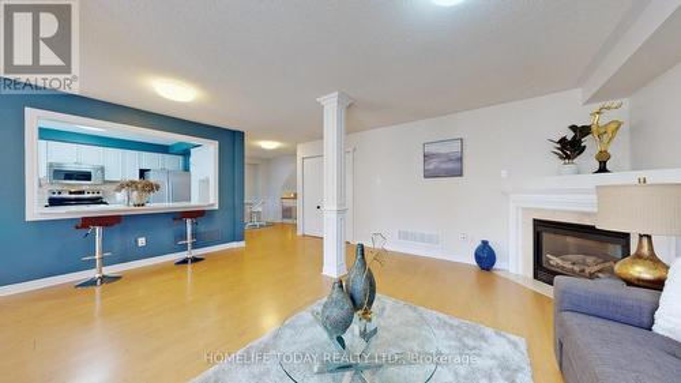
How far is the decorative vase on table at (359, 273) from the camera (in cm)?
134.3
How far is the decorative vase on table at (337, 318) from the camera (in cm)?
121.5
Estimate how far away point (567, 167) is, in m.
2.74
